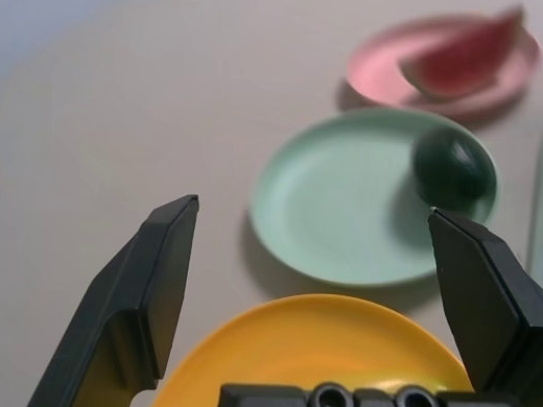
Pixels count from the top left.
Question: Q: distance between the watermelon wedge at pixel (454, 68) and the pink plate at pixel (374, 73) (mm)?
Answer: 86mm.

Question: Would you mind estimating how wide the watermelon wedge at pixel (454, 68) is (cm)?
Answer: 5.5cm.

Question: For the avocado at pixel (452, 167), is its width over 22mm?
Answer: Yep.

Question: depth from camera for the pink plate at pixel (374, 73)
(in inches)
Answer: 17.1in.

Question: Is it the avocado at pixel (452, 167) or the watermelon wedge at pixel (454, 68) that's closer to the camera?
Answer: The avocado.

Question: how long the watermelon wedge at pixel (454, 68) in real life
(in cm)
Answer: 10.1cm.

